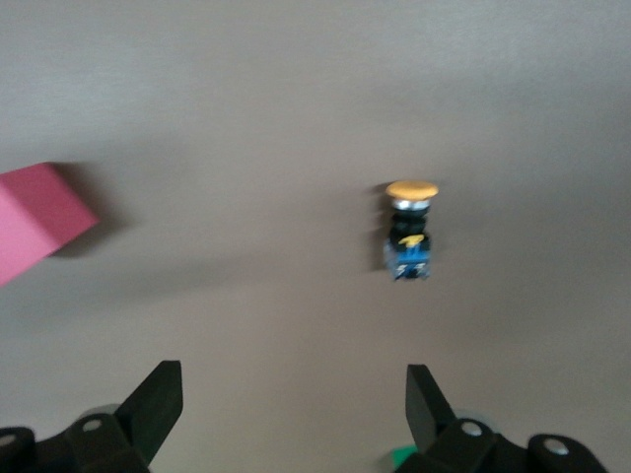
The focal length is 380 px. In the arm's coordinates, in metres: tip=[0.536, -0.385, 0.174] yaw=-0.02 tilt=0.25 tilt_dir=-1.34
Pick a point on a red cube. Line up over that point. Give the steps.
Red cube: at (35, 229)
Where the gripper would land: (292, 244)
Error right in the picture ≈ -0.172 m
Error up in the picture ≈ 0.041 m
Picture right, in the arm's axes = (cos(yaw), sin(yaw)) = (cos(-0.02), sin(-0.02)) = (1.000, -0.020)
Picture up, in the arm's axes = (-sin(yaw), cos(yaw)) = (0.020, 1.000)
Move = error right × picture right + error up × picture up = -0.172 × (1.000, -0.020) + 0.041 × (0.020, 1.000) = (-0.171, 0.044) m
New position = tip + move = (0.536, -0.385) + (-0.171, 0.044) = (0.365, -0.341) m
Distance to move = √((-0.171)² + 0.044²) = 0.177 m
Lined up to begin with (within 0.02 m)? 0.177 ≥ 0.02, so no
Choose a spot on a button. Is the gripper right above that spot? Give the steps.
Button: at (409, 229)
Where the gripper would land: (292, 244)
Error right in the picture ≈ 0.094 m
Error up in the picture ≈ 0.021 m
Picture right, in the arm's axes = (cos(yaw), sin(yaw)) = (cos(-0.02), sin(-0.02)) = (1.000, -0.020)
Picture up, in the arm's axes = (-sin(yaw), cos(yaw)) = (0.020, 1.000)
Move = error right × picture right + error up × picture up = 0.094 × (1.000, -0.020) + 0.021 × (0.020, 1.000) = (0.094, 0.019) m
New position = tip + move = (0.536, -0.385) + (0.094, 0.019) = (0.630, -0.366) m
Distance to move = √(0.094² + 0.019²) = 0.096 m
Lined up (within 0.02 m)? 0.096 ≥ 0.02, so no
